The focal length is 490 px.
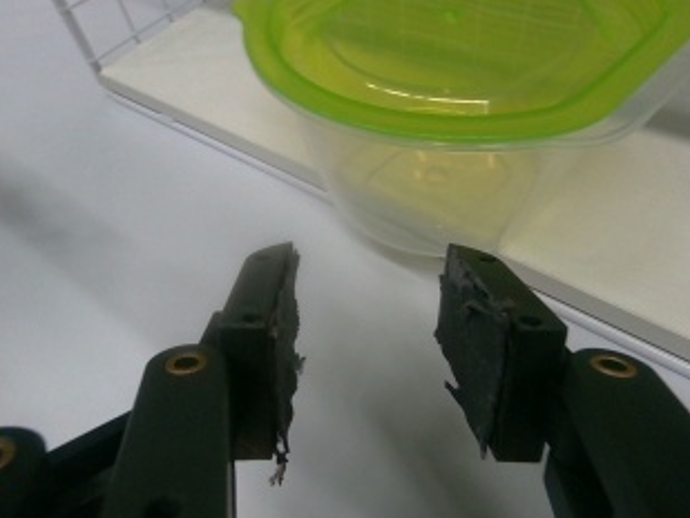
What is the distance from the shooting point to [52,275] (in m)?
0.182

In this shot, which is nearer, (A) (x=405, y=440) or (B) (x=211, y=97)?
(A) (x=405, y=440)

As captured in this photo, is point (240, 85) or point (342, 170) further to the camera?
point (240, 85)

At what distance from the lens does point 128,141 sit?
0.230 meters

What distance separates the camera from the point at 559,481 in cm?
7.0

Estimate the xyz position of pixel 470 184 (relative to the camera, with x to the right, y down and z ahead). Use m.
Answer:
(0.043, -0.026, 0.171)

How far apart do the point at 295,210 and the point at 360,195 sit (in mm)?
30

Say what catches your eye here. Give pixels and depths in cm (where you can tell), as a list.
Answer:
- green lid (474, 119)
- white bottom board (653, 286): 14.1 cm

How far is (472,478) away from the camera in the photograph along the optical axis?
0.418 feet

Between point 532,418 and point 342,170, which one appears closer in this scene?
point 532,418

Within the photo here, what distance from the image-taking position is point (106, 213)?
201 mm

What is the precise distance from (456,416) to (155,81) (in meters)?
0.204

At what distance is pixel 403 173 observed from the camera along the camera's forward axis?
17.7 centimetres

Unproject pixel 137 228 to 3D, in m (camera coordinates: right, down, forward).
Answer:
(-0.085, -0.012, 0.194)

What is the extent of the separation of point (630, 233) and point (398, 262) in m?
0.072

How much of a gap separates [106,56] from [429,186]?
0.634 feet

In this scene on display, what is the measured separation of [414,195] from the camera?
0.171 metres

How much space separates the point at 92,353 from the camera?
0.159 metres
